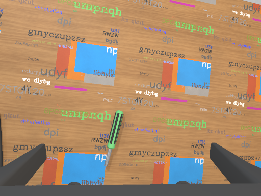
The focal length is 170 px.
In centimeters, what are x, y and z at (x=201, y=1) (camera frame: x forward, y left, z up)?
(35.7, -15.1, 20.4)

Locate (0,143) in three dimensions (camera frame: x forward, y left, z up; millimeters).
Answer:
(275, 213, -74)

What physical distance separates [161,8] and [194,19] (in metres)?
0.075

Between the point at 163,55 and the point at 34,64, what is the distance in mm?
239

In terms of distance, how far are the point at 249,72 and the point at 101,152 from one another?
1.176 feet

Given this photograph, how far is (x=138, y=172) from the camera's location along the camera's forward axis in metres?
0.321

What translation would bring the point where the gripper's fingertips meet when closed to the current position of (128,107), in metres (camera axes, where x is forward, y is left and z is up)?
(0.214, 0.003, 0.015)

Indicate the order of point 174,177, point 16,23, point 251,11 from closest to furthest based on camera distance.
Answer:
point 16,23 < point 174,177 < point 251,11

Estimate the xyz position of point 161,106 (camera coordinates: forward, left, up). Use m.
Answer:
(0.333, -0.061, -0.017)

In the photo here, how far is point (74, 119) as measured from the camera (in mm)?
303

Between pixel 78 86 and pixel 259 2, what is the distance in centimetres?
164.4

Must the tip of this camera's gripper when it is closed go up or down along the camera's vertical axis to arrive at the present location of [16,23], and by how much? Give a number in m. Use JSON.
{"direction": "up", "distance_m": 0.161}

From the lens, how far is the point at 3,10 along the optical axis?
11.28 inches

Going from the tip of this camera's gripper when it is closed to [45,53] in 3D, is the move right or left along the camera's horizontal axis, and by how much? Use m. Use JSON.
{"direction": "left", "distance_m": 0.149}

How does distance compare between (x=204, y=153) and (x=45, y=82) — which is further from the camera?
(x=204, y=153)

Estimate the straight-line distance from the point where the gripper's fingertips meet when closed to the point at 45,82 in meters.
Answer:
0.247

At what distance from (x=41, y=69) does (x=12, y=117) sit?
95mm

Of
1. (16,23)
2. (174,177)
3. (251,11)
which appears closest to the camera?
(16,23)

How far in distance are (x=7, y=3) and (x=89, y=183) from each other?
34.5 cm

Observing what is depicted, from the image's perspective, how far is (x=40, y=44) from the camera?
296 millimetres

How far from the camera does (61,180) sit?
0.970ft

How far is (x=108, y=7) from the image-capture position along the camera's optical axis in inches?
12.59

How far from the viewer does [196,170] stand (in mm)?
343

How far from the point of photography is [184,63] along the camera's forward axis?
1.133 feet

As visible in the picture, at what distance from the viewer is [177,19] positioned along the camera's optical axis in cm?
34.5

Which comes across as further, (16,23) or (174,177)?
(174,177)

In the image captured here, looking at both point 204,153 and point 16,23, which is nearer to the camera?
point 16,23
